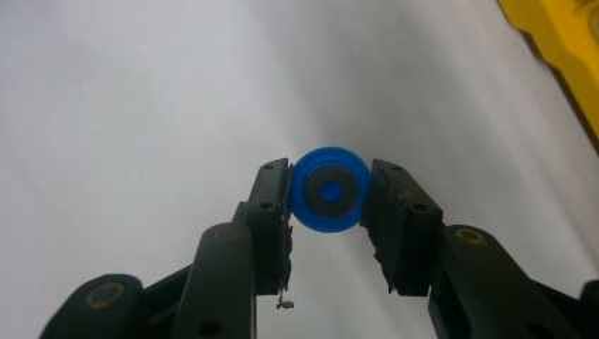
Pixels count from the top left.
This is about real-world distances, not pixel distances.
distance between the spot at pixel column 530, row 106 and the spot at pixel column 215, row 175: 181 millimeters
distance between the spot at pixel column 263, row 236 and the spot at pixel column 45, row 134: 166 millimeters
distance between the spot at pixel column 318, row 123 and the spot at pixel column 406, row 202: 103 millimeters
